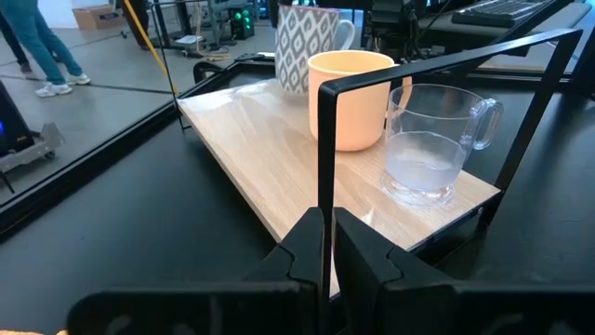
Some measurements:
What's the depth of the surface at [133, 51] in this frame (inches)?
186.9 in

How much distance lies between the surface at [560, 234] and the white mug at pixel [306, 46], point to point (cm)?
34.2 cm

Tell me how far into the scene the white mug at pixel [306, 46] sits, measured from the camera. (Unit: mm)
382 mm

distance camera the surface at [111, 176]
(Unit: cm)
40.6 cm

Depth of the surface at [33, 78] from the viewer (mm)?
3626 mm

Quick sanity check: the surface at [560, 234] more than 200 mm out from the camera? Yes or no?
Yes

